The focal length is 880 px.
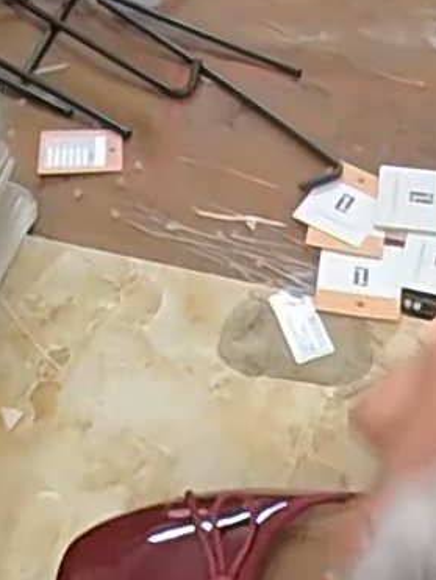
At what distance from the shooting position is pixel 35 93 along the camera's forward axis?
1.838 feet

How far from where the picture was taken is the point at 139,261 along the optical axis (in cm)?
47.3

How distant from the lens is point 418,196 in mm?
495

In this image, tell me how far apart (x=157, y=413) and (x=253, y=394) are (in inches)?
1.85

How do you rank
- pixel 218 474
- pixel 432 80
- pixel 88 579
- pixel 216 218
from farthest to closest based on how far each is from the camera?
pixel 432 80
pixel 216 218
pixel 218 474
pixel 88 579

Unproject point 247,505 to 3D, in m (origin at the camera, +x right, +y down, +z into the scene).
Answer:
(0.012, 0.086, 0.371)

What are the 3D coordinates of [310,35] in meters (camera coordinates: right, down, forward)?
(0.062, -0.171, 0.578)

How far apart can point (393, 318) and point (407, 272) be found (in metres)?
0.033

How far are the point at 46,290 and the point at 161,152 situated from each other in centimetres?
11.5

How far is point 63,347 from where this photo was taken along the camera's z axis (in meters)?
0.450

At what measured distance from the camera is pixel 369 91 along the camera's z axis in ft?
1.788

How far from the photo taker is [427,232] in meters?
0.480

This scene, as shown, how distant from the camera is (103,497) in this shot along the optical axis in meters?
0.413

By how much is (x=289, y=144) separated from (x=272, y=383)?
0.505ft

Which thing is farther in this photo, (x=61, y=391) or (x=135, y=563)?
(x=61, y=391)

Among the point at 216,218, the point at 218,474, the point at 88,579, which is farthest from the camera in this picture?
the point at 216,218

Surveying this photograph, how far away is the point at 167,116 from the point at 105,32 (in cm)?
9.2

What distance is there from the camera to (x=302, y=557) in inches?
15.21

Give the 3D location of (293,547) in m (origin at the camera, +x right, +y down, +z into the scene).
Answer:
(0.032, 0.107, 0.388)

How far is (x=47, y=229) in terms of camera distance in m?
0.495

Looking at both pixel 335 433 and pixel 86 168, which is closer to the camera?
pixel 335 433

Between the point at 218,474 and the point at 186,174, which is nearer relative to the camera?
the point at 218,474

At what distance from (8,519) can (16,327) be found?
0.093 m
